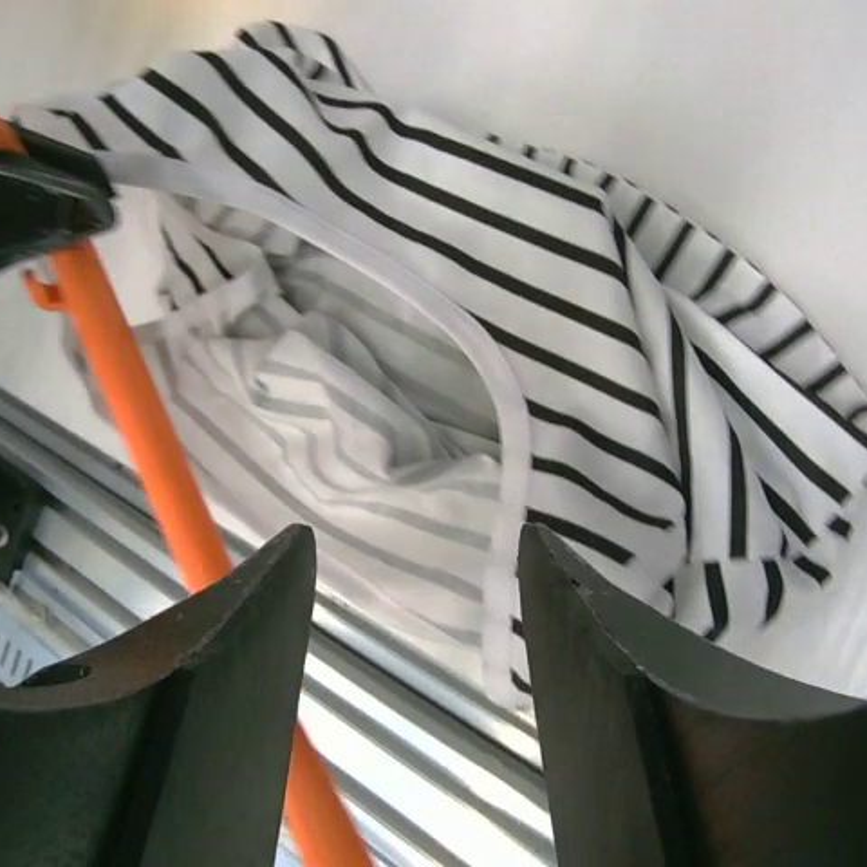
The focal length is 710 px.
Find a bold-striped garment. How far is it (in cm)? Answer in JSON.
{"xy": [439, 335], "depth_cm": 28.1}
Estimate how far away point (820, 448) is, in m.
0.228
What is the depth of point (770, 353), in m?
0.255
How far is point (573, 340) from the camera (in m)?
0.250
